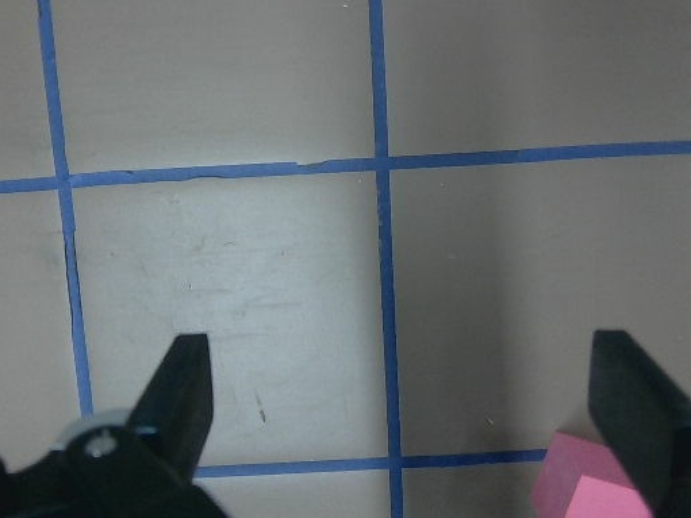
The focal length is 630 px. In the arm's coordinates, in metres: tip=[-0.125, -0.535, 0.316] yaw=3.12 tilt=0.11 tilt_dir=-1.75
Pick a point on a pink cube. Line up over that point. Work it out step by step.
Pink cube: at (582, 483)
Going straight down, the gripper lands at: (373, 201)
Offset right in the picture ≈ 0.139 m
Offset up in the picture ≈ -0.191 m
Picture right, in the arm's axes = (cos(yaw), sin(yaw)) = (cos(3.12), sin(3.12)) = (-1.000, 0.022)
Picture up, in the arm's axes = (-sin(yaw), cos(yaw)) = (-0.022, -1.000)
Move = offset right × picture right + offset up × picture up = 0.139 × (-1.000, 0.022) + (-0.191) × (-0.022, -1.000) = (-0.135, 0.194) m
Goal = tip + move = (-0.125, -0.535) + (-0.135, 0.194) = (-0.260, -0.341) m
Distance to move = √((-0.135)² + 0.194²) = 0.236 m
Lined up before the move (within 0.02 m)? 0.236 ≥ 0.02, so no
